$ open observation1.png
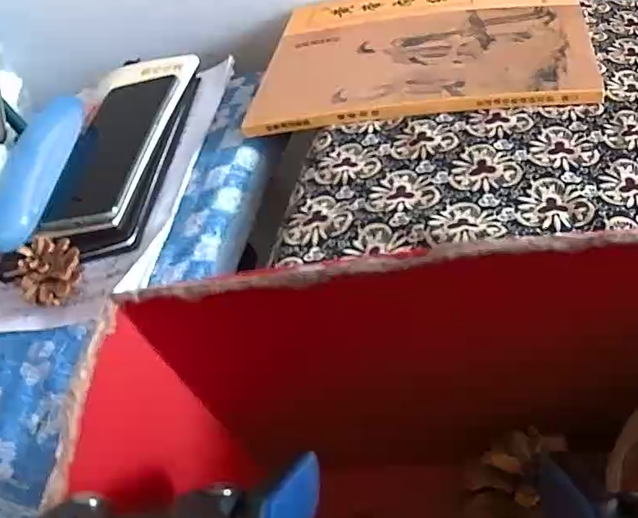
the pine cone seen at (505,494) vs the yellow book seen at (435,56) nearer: the pine cone
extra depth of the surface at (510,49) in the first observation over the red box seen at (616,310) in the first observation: 25.4 cm
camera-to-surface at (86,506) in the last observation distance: 9.0 cm
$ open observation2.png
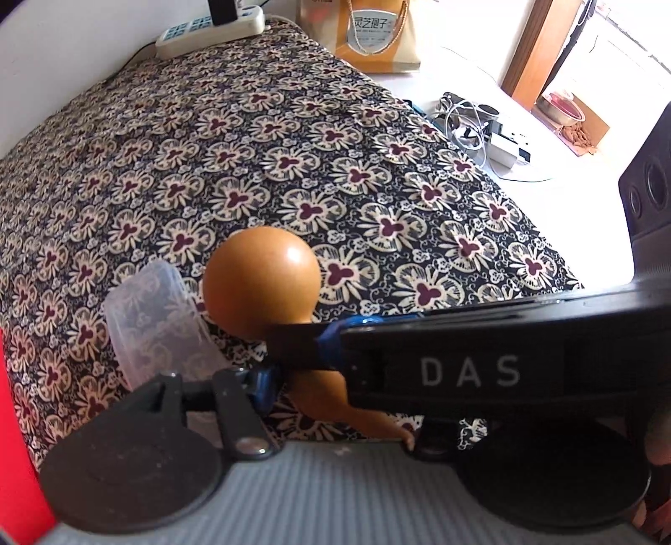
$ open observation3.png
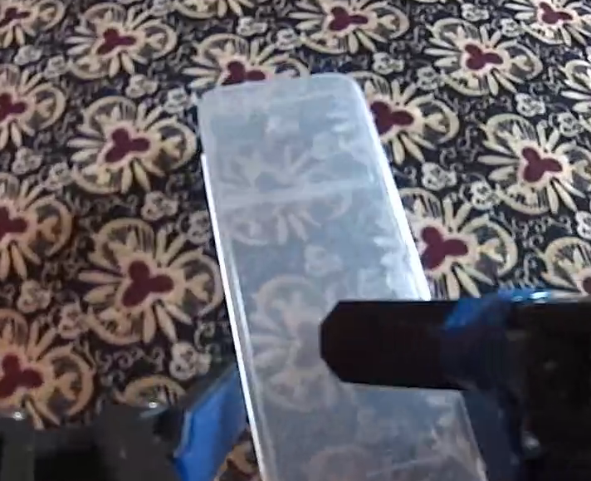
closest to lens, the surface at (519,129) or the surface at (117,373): the surface at (117,373)
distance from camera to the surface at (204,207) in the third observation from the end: 41.7 cm
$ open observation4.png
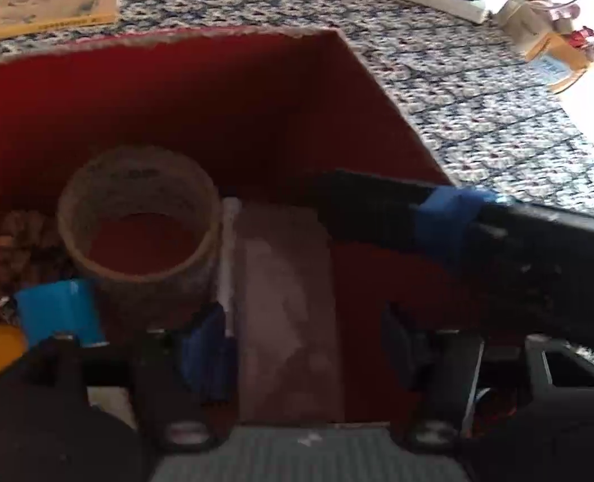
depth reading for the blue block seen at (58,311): 16.1 cm
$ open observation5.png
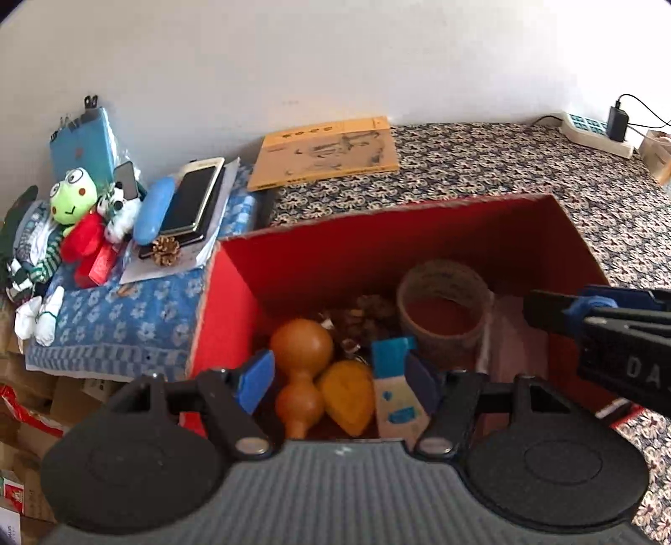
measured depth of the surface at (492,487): 4.4 cm
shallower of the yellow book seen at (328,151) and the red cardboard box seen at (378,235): the red cardboard box
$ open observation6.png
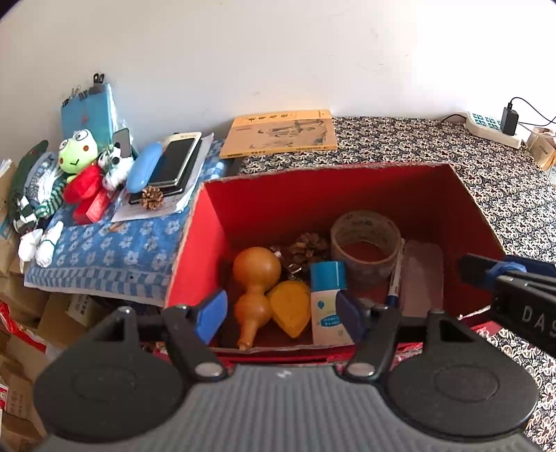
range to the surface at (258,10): 41.8 cm
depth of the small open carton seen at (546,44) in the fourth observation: 56.3 cm
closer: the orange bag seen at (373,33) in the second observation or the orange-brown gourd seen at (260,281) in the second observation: the orange-brown gourd
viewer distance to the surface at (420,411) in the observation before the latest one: 22.0 cm
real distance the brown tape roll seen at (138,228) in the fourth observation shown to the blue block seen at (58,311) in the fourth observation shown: 9.2 cm
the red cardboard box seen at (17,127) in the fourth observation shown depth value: 16.3 cm
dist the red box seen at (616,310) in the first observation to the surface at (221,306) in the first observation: 10.8 cm
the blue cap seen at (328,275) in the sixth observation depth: 26.3 cm
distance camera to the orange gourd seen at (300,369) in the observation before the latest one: 25.5 cm
